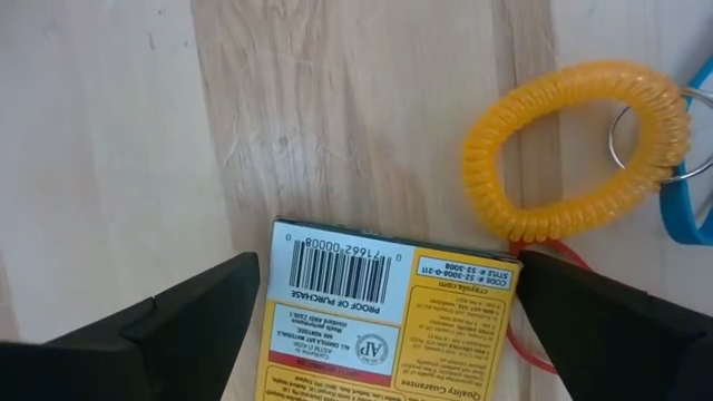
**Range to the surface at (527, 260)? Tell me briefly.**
Estimated at 3.9 inches.

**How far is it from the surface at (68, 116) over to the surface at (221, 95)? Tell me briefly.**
Roughly 2.1 inches.

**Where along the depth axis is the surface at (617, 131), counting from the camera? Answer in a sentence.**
Its depth is about 3.6 inches.

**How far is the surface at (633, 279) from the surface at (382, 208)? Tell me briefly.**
About 2.7 inches apart.

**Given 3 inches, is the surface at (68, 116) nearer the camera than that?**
no

